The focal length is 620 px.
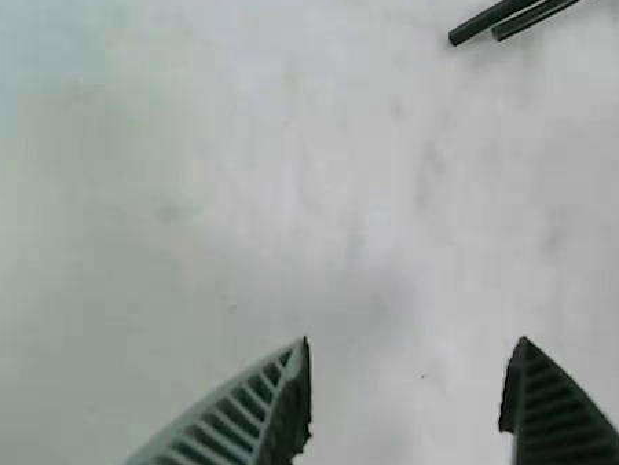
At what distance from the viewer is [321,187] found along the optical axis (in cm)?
17.3

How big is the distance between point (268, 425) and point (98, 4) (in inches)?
6.04

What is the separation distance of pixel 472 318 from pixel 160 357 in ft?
0.286

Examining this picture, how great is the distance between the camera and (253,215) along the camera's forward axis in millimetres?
177

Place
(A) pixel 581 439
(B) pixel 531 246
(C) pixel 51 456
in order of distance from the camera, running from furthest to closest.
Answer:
(C) pixel 51 456 → (B) pixel 531 246 → (A) pixel 581 439

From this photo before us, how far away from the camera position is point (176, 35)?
191 millimetres

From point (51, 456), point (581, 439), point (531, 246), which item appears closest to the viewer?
point (581, 439)

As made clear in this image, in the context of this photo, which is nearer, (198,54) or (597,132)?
(597,132)

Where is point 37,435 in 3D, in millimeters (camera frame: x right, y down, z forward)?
(-78, 58, 183)

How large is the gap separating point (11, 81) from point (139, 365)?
0.099m

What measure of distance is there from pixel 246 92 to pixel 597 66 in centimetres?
9.6

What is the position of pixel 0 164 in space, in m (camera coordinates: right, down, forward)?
(-0.095, -0.021, 0.200)

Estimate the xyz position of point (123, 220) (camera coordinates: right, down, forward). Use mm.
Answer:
(-54, -3, 186)

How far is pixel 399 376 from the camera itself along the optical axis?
0.160 m

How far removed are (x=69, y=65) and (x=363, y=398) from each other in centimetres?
13.5

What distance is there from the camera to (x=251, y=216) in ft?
0.580

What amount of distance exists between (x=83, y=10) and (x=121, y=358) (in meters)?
0.108

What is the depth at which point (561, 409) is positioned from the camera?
101 millimetres

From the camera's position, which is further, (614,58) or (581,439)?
(614,58)

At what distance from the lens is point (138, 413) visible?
0.176m

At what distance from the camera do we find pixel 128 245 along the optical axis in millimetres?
185

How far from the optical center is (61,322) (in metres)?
0.186
